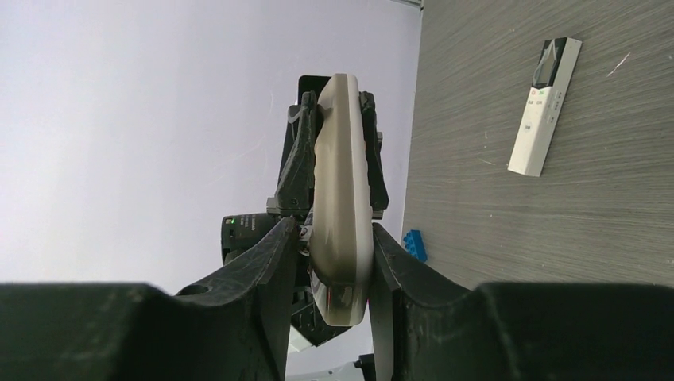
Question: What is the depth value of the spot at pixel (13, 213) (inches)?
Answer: 24.7 inches

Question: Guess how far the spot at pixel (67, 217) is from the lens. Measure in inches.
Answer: 25.5 inches

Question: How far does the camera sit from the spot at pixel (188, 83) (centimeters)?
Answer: 69.5 centimeters

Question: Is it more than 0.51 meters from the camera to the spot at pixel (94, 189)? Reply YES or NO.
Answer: YES

